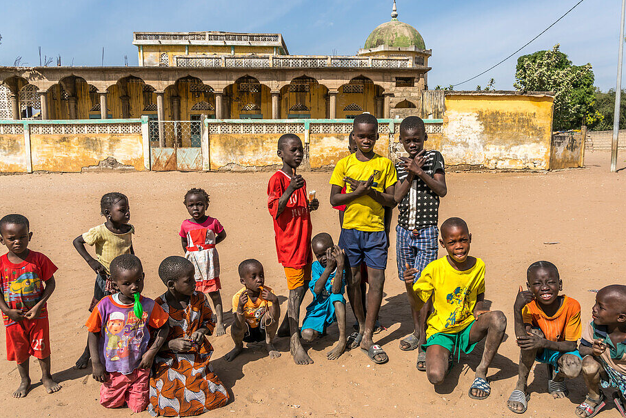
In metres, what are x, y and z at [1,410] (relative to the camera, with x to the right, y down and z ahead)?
(-2.04, 1.32, 2.98)

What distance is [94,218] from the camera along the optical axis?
8.92 metres

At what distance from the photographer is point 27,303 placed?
310cm

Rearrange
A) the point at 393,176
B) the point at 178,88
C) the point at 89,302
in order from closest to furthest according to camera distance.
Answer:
1. the point at 393,176
2. the point at 89,302
3. the point at 178,88

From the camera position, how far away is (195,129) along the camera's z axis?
20.4 metres

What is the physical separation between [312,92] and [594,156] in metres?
17.0

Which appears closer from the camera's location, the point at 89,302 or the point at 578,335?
the point at 578,335

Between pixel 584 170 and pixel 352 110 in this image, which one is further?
pixel 352 110

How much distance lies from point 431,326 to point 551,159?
15.4m

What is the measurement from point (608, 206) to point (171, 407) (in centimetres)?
948

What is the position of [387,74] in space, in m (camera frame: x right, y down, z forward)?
(4.15, -7.44, 24.13)

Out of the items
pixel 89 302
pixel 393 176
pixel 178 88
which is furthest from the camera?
pixel 178 88

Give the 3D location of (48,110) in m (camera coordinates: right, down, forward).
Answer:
(-14.20, -5.33, 24.40)

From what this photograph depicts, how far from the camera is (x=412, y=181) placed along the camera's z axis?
3.70 m

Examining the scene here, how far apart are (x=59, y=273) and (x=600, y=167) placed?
1885 cm

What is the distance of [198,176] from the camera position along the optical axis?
14810mm

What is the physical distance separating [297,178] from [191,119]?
85.1 feet

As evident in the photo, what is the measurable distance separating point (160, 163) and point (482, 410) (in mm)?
15185

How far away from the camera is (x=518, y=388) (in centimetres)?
287

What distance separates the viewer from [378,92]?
88.4 ft

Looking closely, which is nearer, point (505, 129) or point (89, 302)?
point (89, 302)

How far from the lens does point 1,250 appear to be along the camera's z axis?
22.2 feet

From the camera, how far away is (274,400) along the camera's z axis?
3.00 meters
